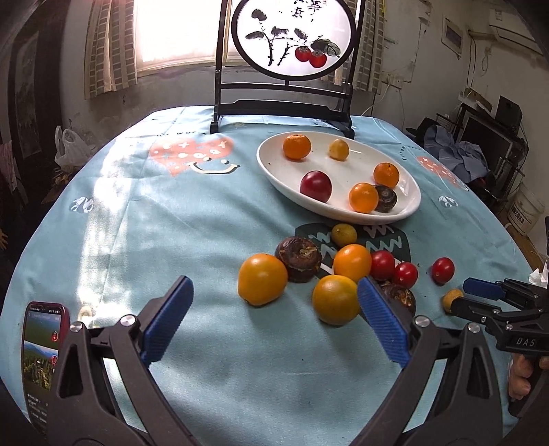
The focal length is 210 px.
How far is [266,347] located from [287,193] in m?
0.160

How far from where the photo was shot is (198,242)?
0.661 feet

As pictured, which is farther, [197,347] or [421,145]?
[421,145]

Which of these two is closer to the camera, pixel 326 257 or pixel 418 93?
pixel 326 257

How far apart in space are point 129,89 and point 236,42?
0.893m

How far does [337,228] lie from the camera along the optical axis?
21.3 cm

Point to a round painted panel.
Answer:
(292,34)

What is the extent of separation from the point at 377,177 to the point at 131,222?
1.165ft

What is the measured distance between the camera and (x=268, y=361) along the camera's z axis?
12.5 cm

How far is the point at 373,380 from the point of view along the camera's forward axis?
112mm

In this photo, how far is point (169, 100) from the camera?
0.922 meters

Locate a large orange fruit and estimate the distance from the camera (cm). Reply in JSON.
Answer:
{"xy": [263, 279], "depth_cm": 14.9}

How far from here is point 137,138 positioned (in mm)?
366

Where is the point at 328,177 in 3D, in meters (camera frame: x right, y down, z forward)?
(0.063, -0.047, 0.240)

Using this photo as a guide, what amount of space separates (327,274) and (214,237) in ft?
0.387

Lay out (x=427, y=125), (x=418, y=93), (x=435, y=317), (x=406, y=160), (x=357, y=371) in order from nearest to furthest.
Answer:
(x=357, y=371), (x=435, y=317), (x=406, y=160), (x=427, y=125), (x=418, y=93)

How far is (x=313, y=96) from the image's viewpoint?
3.402ft

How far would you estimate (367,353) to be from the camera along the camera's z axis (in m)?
0.130

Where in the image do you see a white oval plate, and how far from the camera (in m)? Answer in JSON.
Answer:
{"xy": [275, 165], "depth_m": 0.317}

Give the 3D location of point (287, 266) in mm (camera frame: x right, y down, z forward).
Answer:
(11, 41, 175)

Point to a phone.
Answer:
(43, 350)
